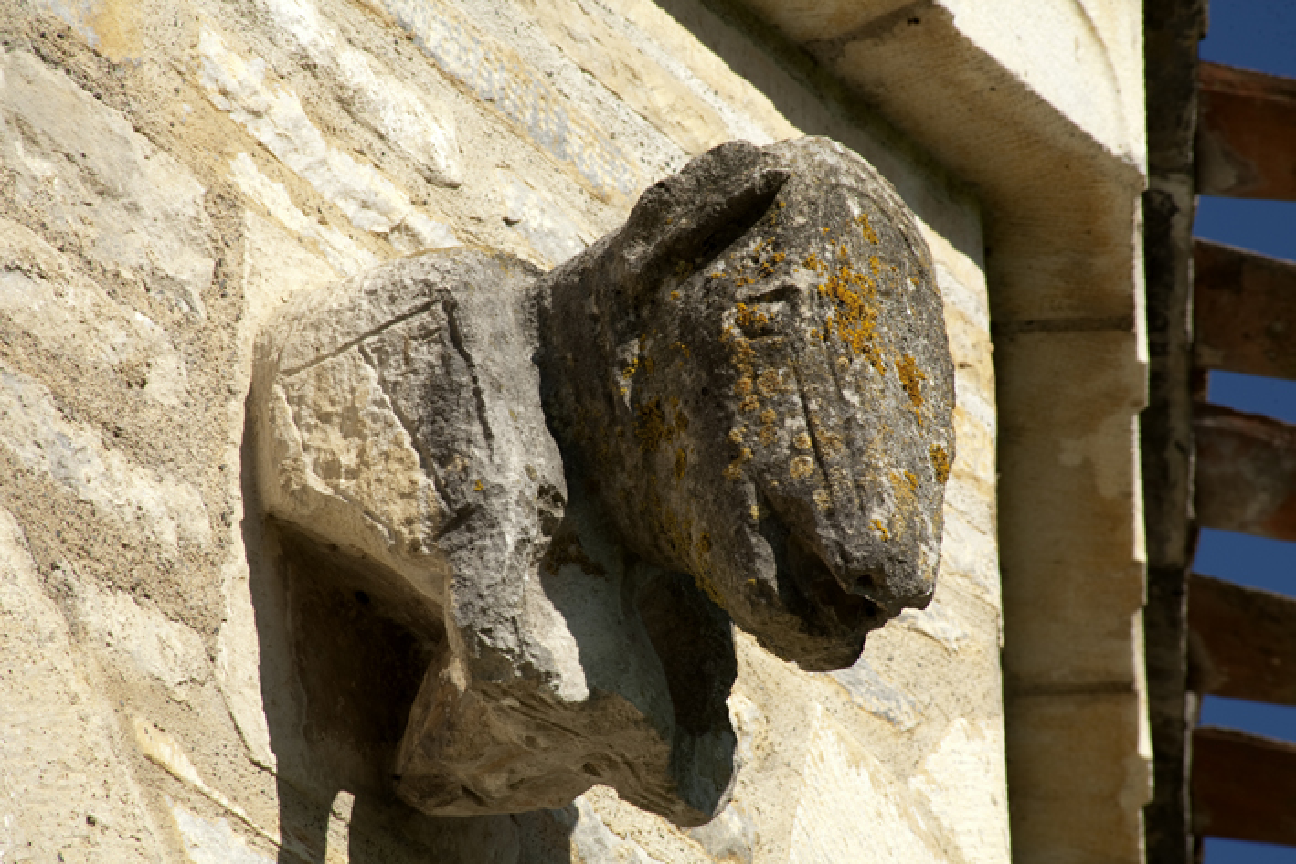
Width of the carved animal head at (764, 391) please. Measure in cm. About 22cm.
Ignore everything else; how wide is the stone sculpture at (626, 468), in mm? 333mm or so.
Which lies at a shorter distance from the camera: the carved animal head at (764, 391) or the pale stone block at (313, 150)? Looks like the carved animal head.
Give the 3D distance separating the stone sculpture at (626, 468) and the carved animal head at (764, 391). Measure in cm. That's roughly 12cm.
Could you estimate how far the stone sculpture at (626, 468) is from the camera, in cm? Maybe 135cm.
